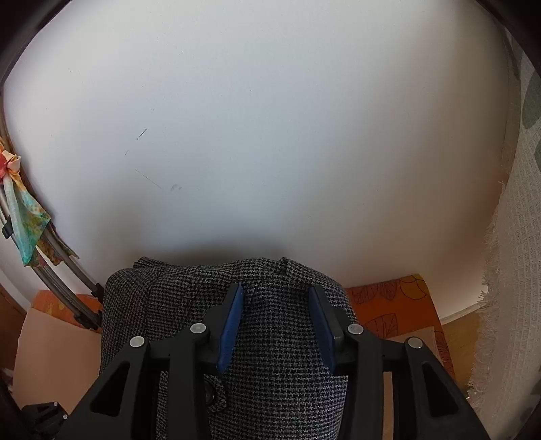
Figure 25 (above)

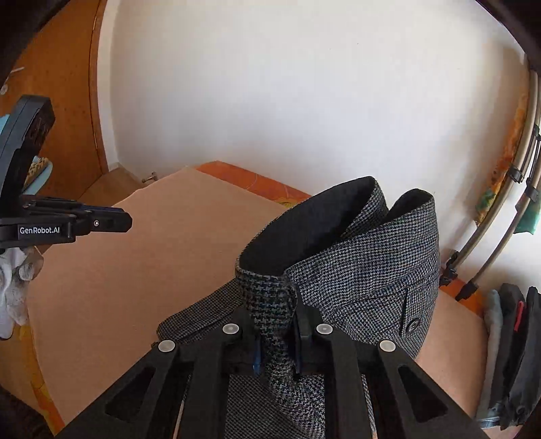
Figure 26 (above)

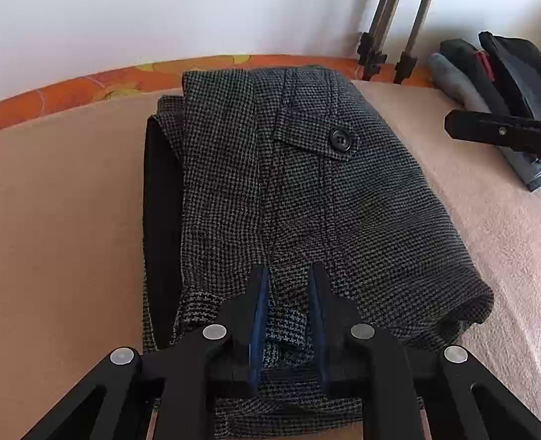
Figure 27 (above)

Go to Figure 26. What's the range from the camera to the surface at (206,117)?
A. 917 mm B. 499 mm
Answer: B.
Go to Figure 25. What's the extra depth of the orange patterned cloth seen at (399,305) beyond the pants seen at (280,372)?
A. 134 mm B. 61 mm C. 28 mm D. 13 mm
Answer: A.
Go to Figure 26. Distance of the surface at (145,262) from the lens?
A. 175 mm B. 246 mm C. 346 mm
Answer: B.
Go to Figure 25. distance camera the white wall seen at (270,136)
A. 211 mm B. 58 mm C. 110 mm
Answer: C.
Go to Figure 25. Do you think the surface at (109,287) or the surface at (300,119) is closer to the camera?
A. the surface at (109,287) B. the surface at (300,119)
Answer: B.
